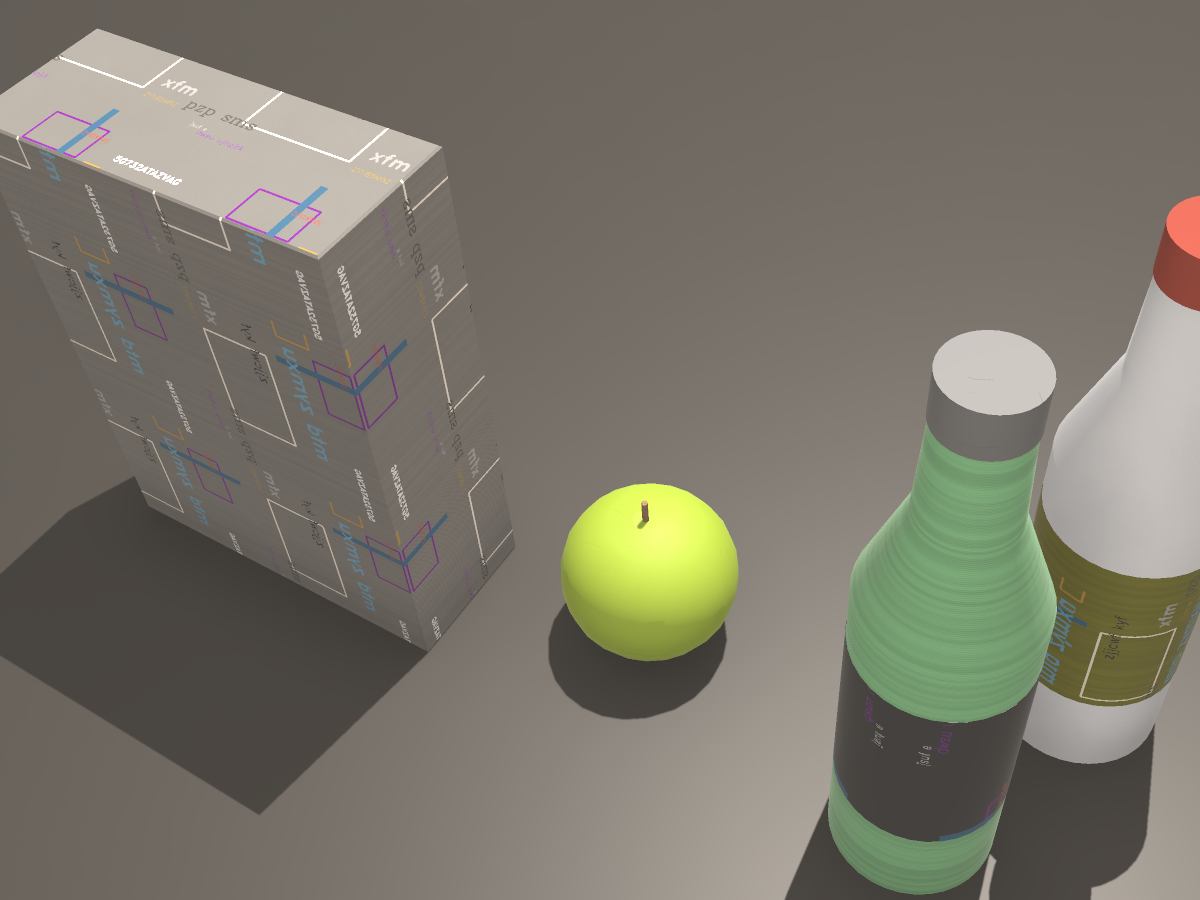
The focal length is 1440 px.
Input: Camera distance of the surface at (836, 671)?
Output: 57.4 cm
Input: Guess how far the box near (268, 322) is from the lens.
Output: 48.0 cm
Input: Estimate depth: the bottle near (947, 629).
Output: 40.1 cm
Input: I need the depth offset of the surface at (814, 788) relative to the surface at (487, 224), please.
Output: -23.7 cm
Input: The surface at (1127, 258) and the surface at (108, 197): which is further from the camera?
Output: the surface at (1127, 258)
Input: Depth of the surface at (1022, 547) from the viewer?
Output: 39.3 cm
